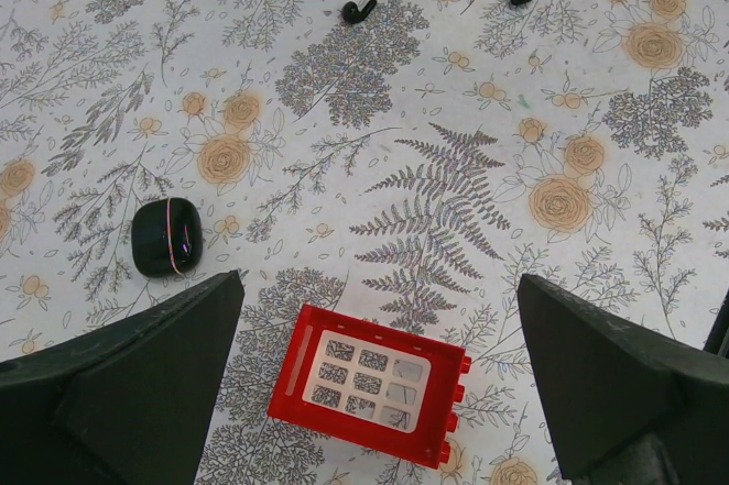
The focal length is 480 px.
sideways offset of the small black case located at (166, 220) from fingertips	13.9 centimeters left
gripper lateral delta to the floral cloth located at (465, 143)	5.9 centimeters right
depth of the small black case	30.6 centimeters
the floral cloth depth value	33.3 centimeters
